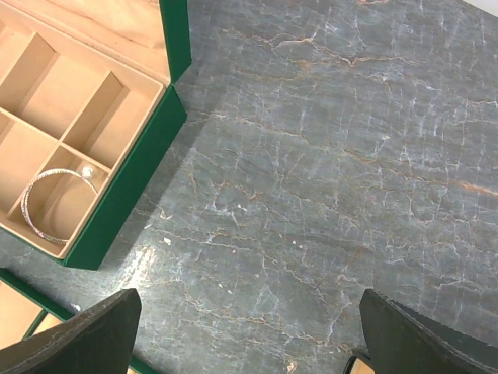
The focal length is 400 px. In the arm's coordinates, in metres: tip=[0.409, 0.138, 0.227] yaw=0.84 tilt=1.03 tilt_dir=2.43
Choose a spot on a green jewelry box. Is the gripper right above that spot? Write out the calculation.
Green jewelry box: pixel (46, 85)
Going straight down, the gripper lands at: (259, 306)
Offset right in the picture ≈ -0.208 m
Offset up in the picture ≈ 0.216 m
Picture right, in the arm's axes = (cos(yaw), sin(yaw)) = (cos(0.84), sin(0.84)) = (0.667, 0.745)
Picture up, in the arm's axes = (-sin(yaw), cos(yaw)) = (-0.745, 0.667)
Move = offset right × picture right + offset up × picture up = -0.208 × (0.667, 0.745) + 0.216 × (-0.745, 0.667) = (-0.300, -0.011) m
Target = tip + move = (0.409, 0.138) + (-0.300, -0.011) = (0.109, 0.127) m
Distance to move = √((-0.300)² + (-0.011)²) = 0.300 m
Lined up (within 0.02 m)? 0.300 ≥ 0.02, so no
